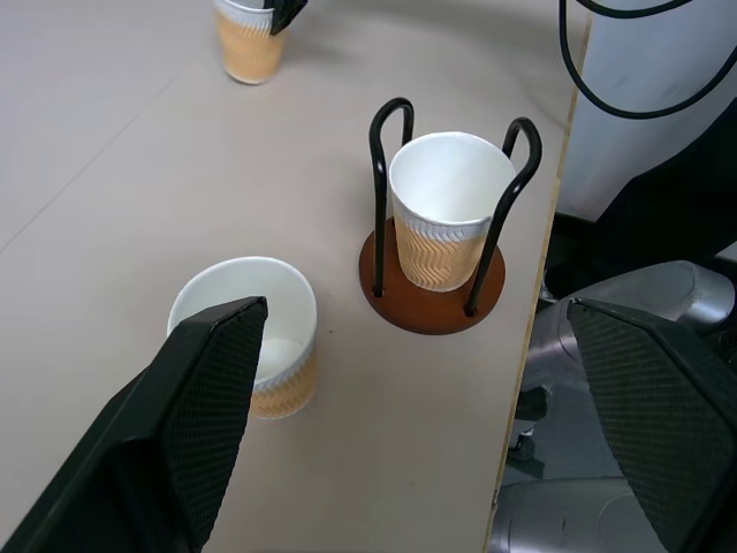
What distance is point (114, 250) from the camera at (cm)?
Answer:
around 34.8 cm
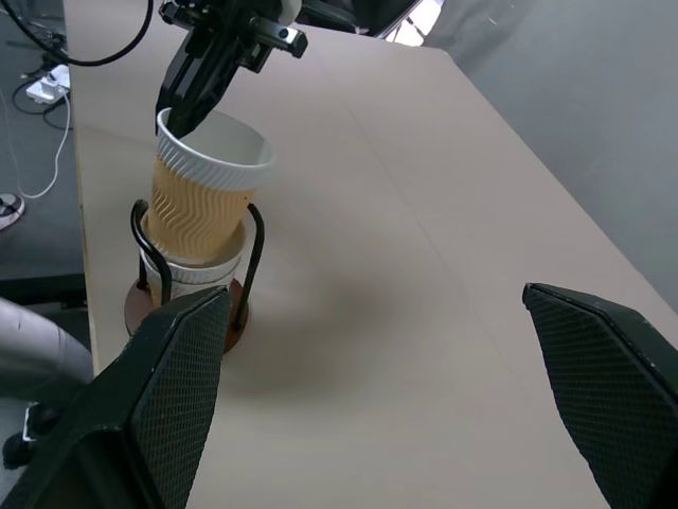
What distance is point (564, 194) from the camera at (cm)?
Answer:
around 78.5 cm
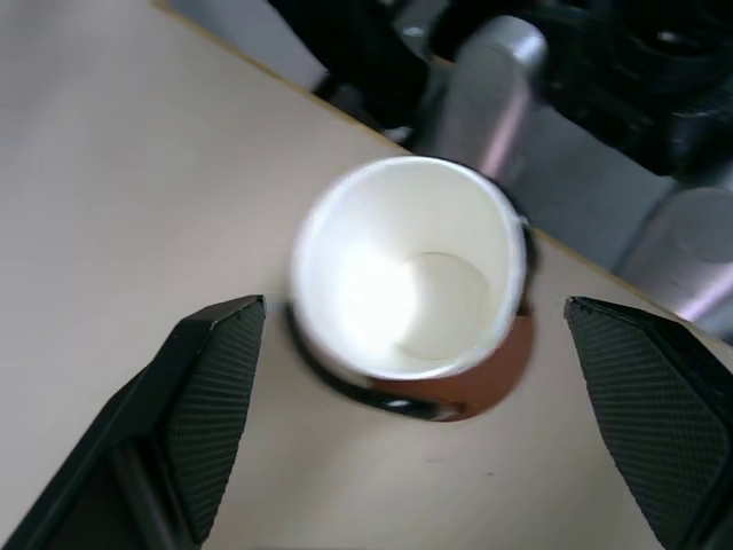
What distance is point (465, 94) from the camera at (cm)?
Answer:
around 44.8 cm
